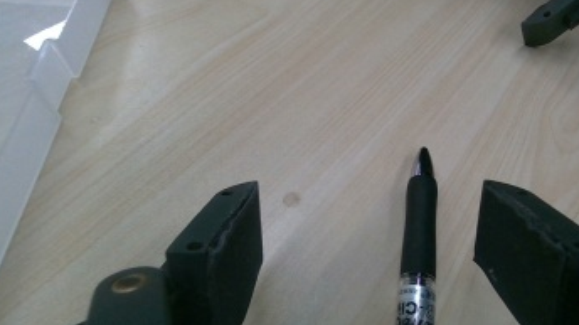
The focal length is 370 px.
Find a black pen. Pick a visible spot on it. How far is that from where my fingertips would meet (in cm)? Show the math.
Where the fingertips would meet: at (366, 208), depth ~ 11.4 cm
Black pen: at (418, 271), depth ~ 11.9 cm
Ahead = object depth - fingertip depth = 11.9 - 11.4 = 0.5 cm
Right of the fingertips ~ 1.7 cm
Down from the fingertips ~ 2.1 cm
Distance = sqrt(ahead**2 + right**2 + down**2) = sqrt(0.5**2 + 1.7**2 + 2.1**2) = 2.7 cm
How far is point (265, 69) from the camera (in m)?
0.171
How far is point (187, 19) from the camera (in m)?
0.182
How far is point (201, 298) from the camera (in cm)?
6.7
